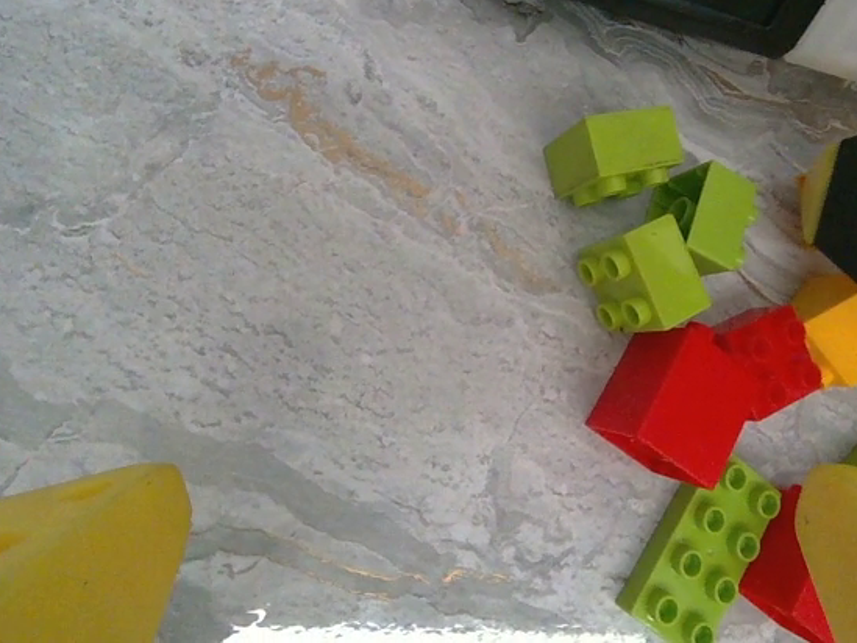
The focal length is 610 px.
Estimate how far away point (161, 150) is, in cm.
17.4
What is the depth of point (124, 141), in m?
0.17
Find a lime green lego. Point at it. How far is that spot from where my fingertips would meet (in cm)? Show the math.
Where the fingertips would meet: at (492, 499), depth ≈ 9.3 cm
Lime green lego: at (682, 587), depth ≈ 19.8 cm
Ahead = object depth - fingertip depth = 19.8 - 9.3 = 10.5 cm
Right of the fingertips ≈ 6.4 cm
Down from the fingertips ≈ 6.9 cm
Straight-line distance = sqrt(ahead^2 + right^2 + down^2) = sqrt(10.5^2 + 6.4^2 + 6.9^2) = 14.1 cm
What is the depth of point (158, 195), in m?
0.17
